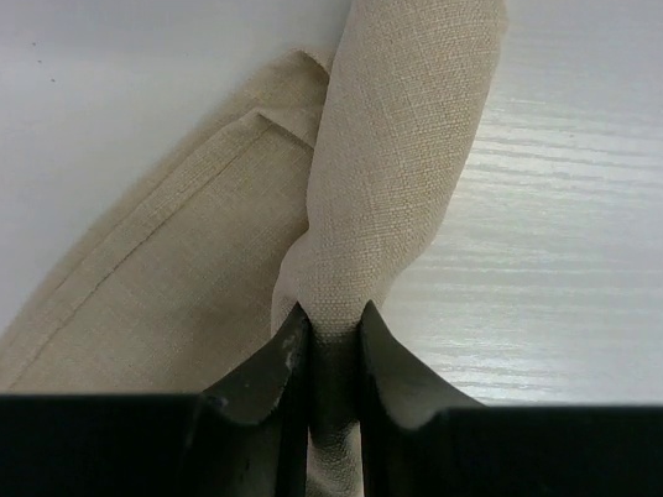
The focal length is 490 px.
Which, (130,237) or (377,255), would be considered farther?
(130,237)

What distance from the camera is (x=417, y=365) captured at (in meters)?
0.10

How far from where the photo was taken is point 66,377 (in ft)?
0.56

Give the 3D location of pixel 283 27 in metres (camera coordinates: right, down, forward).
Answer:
(-0.016, -0.074, 0.162)

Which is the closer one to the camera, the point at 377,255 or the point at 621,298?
the point at 377,255

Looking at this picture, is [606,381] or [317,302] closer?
[317,302]

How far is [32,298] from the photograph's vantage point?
170mm

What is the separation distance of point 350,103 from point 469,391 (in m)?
0.11

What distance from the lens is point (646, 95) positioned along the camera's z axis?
162 millimetres

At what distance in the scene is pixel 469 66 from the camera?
0.14 meters

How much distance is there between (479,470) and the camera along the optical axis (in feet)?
0.10

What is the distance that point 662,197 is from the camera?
0.539 ft

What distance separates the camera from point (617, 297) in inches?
6.57

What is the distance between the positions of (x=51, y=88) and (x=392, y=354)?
0.15 m

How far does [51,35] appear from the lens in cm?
16.3

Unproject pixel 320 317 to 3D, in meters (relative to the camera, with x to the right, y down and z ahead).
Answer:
(-0.003, 0.018, 0.129)

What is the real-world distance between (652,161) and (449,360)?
9.8 cm

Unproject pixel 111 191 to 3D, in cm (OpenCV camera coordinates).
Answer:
(-7.5, -2.0, 16.7)

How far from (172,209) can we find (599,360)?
0.16 m

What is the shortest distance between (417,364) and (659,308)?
12.1cm

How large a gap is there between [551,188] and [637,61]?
52 mm
